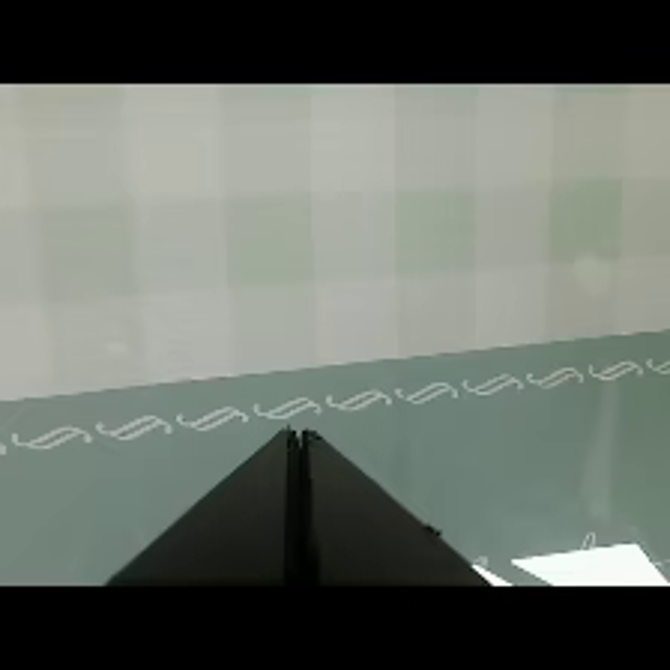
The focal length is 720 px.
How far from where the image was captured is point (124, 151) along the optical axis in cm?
29.9

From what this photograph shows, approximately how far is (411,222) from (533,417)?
12.0 centimetres

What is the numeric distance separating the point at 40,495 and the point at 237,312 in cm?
11.8

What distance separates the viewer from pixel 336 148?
1.048 feet

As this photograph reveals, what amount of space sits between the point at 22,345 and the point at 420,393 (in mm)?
182

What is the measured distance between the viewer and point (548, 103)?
1.112 ft

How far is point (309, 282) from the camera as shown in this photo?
1.073ft

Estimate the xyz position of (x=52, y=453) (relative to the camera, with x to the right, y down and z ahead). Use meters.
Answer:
(-0.113, 0.046, 0.312)

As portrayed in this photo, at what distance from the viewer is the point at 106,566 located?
1.071ft

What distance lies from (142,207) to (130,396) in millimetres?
82

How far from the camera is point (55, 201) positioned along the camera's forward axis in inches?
11.67

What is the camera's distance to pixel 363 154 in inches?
12.71

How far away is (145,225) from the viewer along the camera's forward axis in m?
0.306

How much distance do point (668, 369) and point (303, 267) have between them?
20.5cm

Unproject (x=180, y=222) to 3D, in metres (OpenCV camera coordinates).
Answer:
(-0.057, -0.053, 0.309)

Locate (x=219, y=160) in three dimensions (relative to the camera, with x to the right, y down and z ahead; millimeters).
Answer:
(-40, -80, 309)

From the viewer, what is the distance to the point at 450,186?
1.098 ft

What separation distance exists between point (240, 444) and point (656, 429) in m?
0.224
